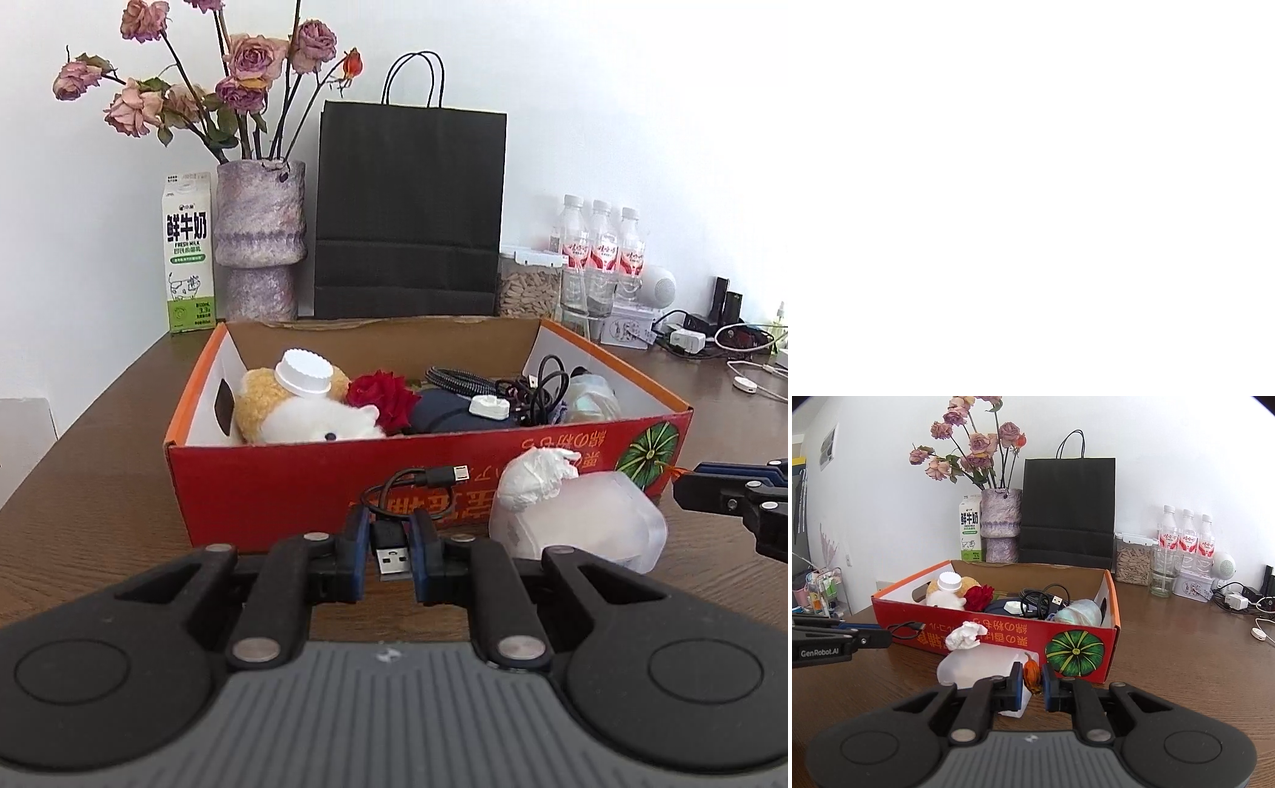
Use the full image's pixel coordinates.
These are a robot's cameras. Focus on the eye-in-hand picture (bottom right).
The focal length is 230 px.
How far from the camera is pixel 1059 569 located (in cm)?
42.8

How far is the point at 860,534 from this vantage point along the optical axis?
3.562 feet

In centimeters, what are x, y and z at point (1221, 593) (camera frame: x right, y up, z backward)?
(55.7, 1.0, -51.3)

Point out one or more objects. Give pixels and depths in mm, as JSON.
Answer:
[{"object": "small orange trinket", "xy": [1031, 673], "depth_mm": 122}, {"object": "frosted plastic tub", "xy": [982, 664], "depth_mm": 197}]

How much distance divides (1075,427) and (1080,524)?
1.113 feet

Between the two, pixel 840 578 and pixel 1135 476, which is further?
pixel 840 578

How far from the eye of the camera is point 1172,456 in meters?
0.500

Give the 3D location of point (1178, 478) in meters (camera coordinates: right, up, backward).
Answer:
(0.418, 0.343, -0.517)

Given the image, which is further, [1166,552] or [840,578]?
[840,578]

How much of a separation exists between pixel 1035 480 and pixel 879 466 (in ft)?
3.104

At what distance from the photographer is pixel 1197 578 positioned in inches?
18.53

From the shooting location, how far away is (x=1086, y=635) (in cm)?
21.0

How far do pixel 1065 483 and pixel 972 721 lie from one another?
604 mm

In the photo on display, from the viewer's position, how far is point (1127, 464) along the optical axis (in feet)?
1.843

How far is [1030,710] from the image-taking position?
197 mm

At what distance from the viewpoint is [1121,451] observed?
0.553 meters

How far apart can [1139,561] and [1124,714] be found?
1.808ft

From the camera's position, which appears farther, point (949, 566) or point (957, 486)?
point (957, 486)
